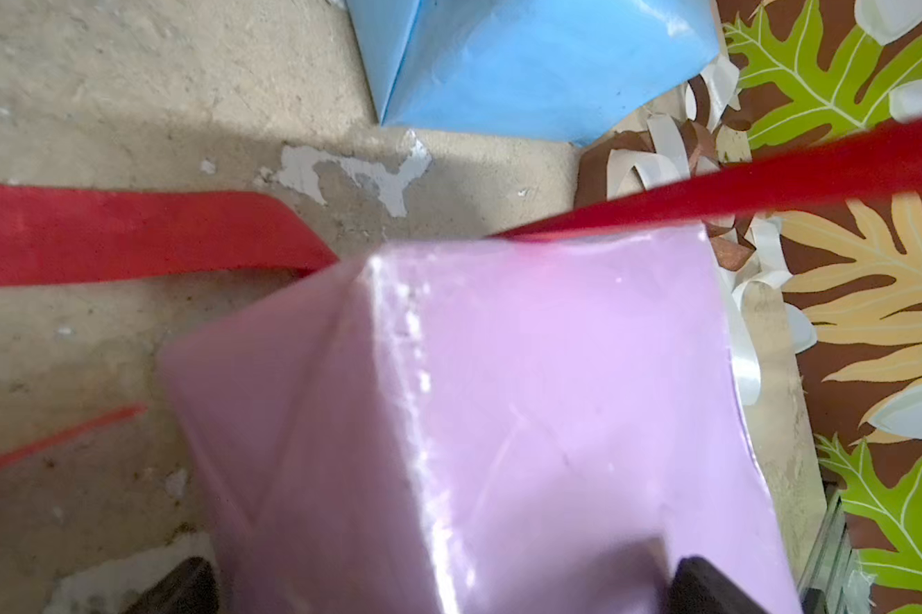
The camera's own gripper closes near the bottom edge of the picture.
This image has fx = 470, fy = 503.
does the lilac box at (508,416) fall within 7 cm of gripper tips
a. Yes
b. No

a

